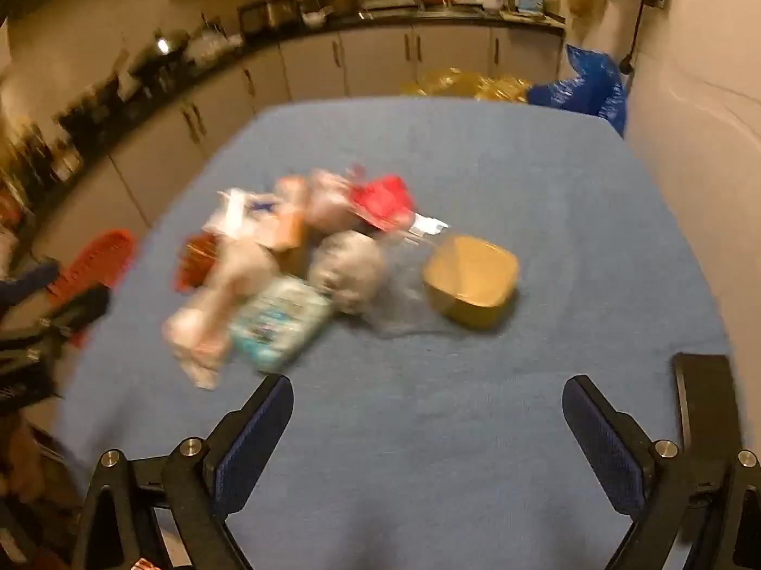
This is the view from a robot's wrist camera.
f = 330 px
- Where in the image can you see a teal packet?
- x=283, y=322
